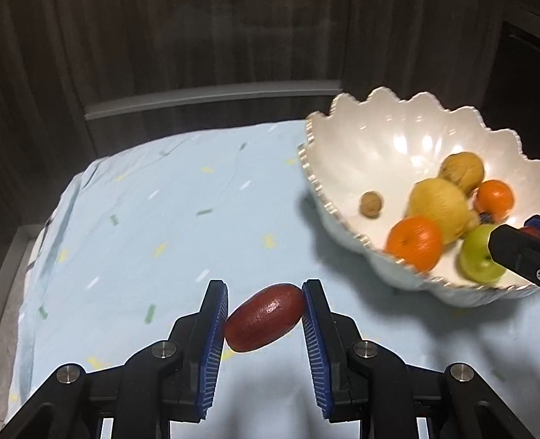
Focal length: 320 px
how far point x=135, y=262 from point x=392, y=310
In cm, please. 21.6 centimeters
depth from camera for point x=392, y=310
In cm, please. 23.4 centimeters
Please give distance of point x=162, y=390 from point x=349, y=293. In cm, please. 20.3 centimeters
